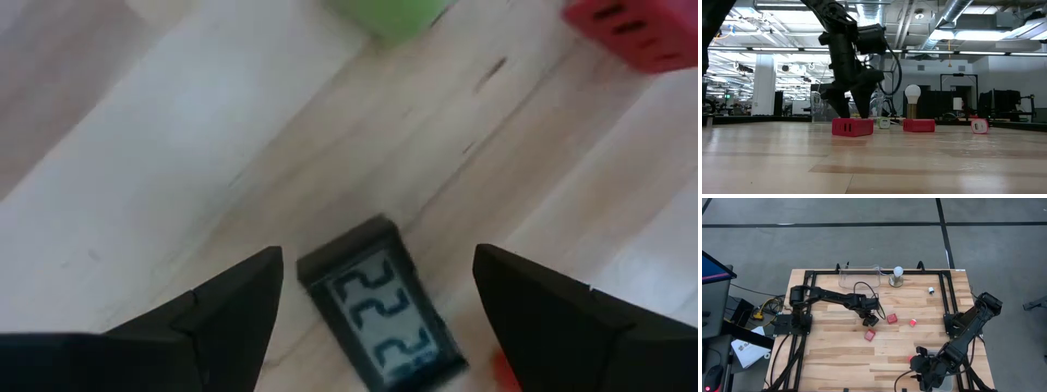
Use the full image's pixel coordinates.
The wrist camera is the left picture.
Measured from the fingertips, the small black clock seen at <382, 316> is 1 inch away.
